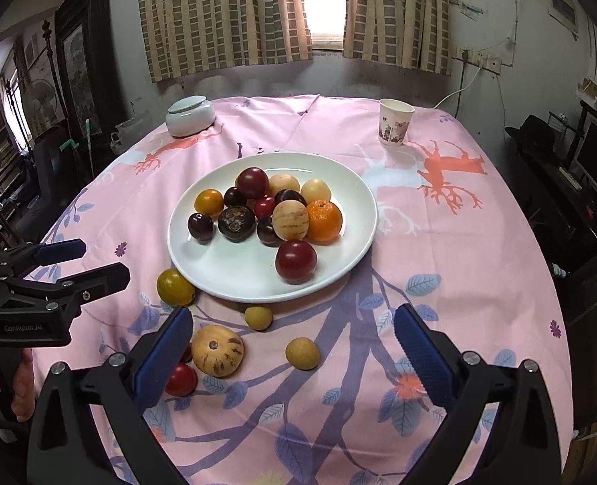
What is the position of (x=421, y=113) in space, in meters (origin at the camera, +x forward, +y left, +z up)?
(0.556, -0.345, 0.357)

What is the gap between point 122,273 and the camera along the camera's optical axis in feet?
0.42

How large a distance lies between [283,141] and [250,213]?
252mm

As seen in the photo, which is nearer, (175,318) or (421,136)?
(175,318)

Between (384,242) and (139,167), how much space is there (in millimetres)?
535

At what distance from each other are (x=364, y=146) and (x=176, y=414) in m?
0.50

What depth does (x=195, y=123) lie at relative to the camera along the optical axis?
53.8 cm

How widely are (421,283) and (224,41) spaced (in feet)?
3.99

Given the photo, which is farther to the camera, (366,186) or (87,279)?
(366,186)

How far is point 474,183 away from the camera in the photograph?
0.33m

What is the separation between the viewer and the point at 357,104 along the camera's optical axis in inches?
23.69

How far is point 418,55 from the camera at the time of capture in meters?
0.69

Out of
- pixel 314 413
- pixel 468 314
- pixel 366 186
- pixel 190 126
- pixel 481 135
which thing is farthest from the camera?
pixel 481 135

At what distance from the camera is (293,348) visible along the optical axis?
0.620 ft

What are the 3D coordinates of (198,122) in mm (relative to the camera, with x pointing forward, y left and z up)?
(543, 256, 306)

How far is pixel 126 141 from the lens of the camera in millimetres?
943

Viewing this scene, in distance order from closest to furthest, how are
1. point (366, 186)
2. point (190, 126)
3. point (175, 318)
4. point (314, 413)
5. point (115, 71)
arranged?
point (175, 318)
point (314, 413)
point (366, 186)
point (190, 126)
point (115, 71)

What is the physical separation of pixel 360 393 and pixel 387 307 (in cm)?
8.8

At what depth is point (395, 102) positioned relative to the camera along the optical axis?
417mm

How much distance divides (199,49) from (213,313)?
134.9 centimetres

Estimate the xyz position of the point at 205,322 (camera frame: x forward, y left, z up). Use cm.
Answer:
(22.6, 9.3, -8.0)

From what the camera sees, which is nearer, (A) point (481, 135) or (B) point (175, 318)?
(B) point (175, 318)

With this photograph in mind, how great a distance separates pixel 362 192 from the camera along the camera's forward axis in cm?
30.2
